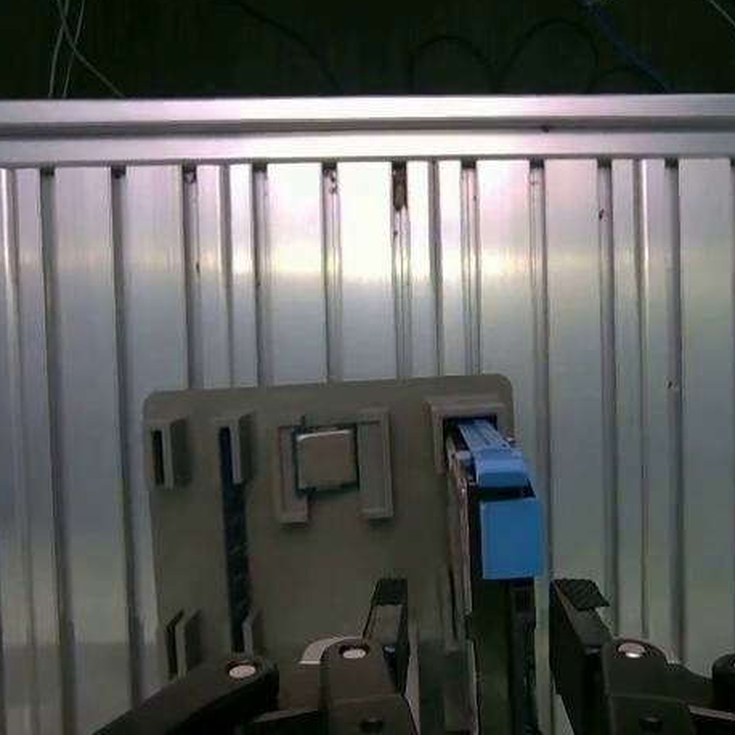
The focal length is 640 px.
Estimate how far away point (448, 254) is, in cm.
36.8
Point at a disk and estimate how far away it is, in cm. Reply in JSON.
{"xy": [487, 495], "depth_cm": 21.1}
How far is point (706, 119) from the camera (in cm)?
37.0
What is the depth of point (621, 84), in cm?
118.6
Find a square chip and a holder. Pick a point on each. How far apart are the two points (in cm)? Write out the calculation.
Square chip: at (324, 458), depth ≈ 34.9 cm
Holder: at (206, 607), depth ≈ 35.7 cm
Difference in the image plane ≈ 11.0 cm
Depth difference = 35.7 − 34.9 = 0.8 cm
Total distance = √(difference in the image plane² + depth difference²) = √(11.0² + 0.8²) = 11.0 cm
